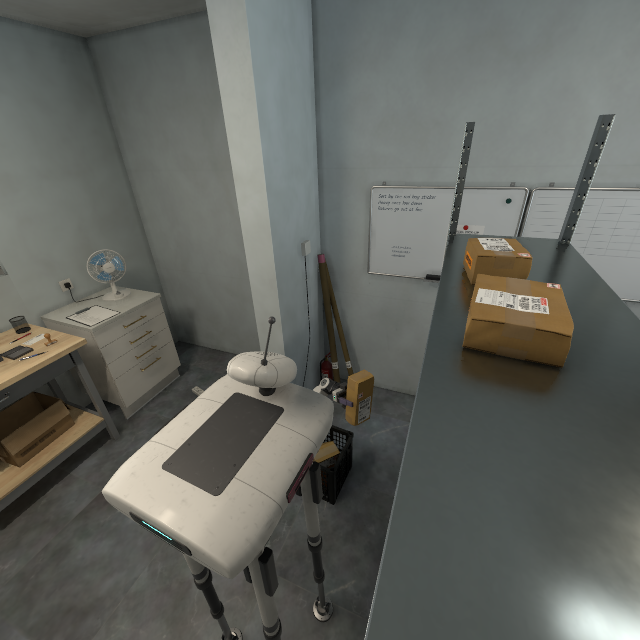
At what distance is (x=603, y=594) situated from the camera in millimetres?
271

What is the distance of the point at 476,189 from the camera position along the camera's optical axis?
187.0 cm

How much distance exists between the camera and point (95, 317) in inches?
91.09

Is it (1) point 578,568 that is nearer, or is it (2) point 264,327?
(1) point 578,568

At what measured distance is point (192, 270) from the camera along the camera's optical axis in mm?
3076

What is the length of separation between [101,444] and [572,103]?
143.84 inches

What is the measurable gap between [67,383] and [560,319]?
330.2 cm

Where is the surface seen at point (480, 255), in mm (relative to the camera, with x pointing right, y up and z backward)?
(400, 161, -791)

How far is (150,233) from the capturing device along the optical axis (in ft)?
10.032

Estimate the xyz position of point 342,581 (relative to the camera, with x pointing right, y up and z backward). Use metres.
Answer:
(0.115, -1.336, -1.621)

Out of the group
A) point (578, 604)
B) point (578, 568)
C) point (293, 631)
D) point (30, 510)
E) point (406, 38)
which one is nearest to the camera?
point (578, 604)

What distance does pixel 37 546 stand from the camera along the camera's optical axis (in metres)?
1.820

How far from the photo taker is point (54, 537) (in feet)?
6.098

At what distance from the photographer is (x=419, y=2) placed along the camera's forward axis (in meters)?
1.599

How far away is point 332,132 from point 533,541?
2.234 m

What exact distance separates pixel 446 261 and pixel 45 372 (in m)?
2.328

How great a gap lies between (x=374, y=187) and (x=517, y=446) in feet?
6.447

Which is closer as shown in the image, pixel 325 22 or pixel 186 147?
pixel 325 22

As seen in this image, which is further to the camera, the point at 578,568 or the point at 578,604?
the point at 578,568

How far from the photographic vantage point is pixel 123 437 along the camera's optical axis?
248.5cm

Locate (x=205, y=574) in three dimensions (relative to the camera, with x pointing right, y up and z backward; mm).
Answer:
(-397, -881, -1099)

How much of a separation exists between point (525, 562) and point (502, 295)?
1.500 ft

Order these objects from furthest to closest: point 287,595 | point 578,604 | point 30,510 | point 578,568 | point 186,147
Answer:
point 186,147 > point 30,510 > point 287,595 > point 578,568 > point 578,604
